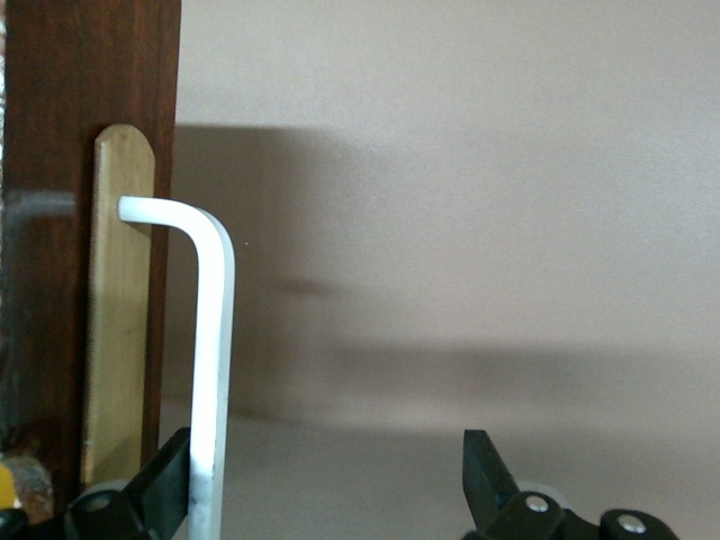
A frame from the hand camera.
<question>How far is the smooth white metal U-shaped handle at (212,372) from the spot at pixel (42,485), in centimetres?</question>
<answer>The smooth white metal U-shaped handle at (212,372) and the spot at pixel (42,485) are 5.5 centimetres apart.</answer>
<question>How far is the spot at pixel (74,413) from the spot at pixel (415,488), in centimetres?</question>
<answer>The spot at pixel (74,413) and the spot at pixel (415,488) are 20.6 centimetres apart.</answer>
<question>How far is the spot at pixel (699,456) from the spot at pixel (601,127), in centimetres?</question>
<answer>The spot at pixel (699,456) and the spot at pixel (601,127) are 20.2 centimetres apart.</answer>
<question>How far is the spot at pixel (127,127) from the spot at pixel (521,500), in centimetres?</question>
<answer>The spot at pixel (127,127) and the spot at pixel (521,500) are 15.7 centimetres apart.</answer>
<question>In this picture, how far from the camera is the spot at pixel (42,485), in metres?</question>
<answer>Along the camera's viewing axis, the spot at pixel (42,485) is 0.121 metres out.</answer>
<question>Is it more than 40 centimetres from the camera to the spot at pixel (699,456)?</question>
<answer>no</answer>
